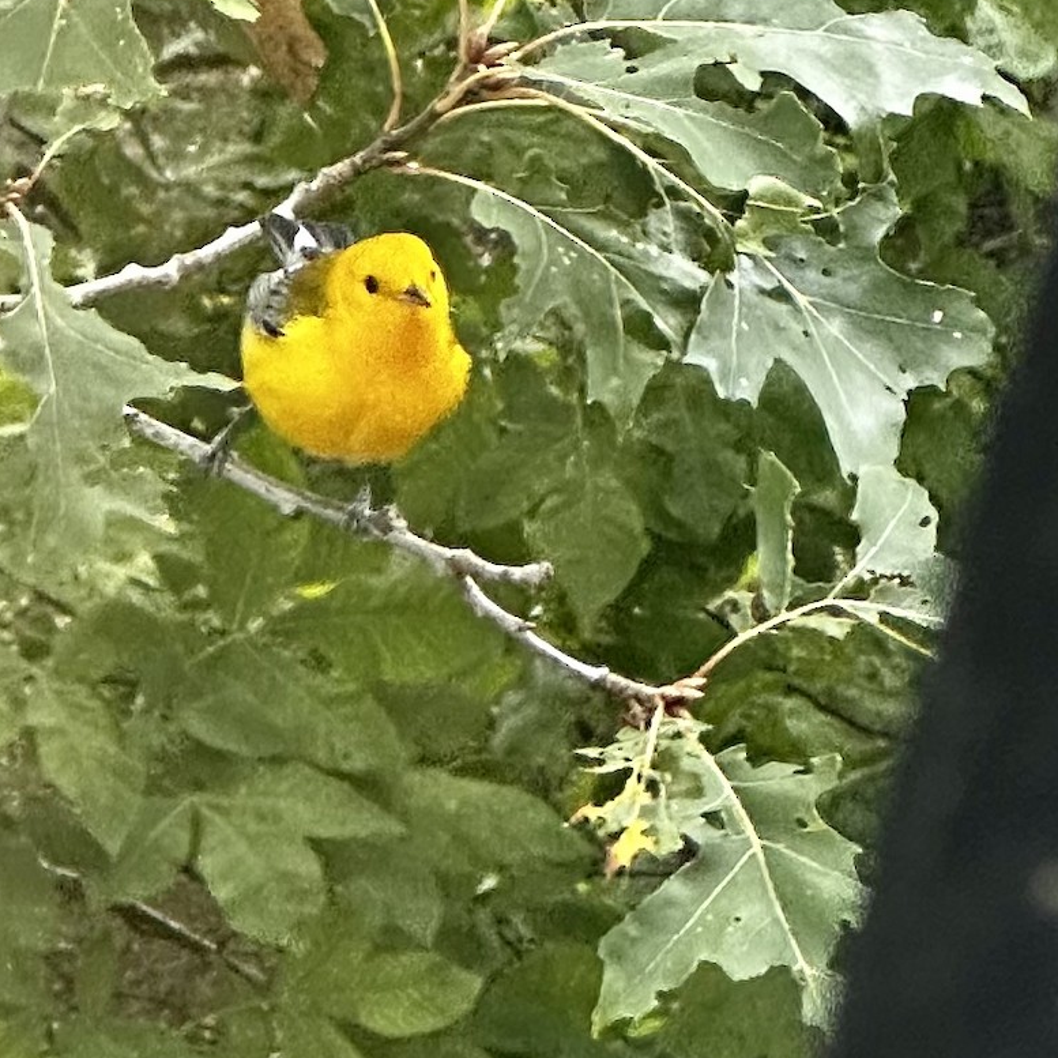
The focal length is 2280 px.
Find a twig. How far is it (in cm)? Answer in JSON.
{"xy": [337, 512], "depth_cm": 55.7}
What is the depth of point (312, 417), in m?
0.546
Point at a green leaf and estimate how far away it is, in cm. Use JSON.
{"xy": [787, 23], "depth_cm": 48.9}
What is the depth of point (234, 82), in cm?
59.5
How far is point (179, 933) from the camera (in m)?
0.598
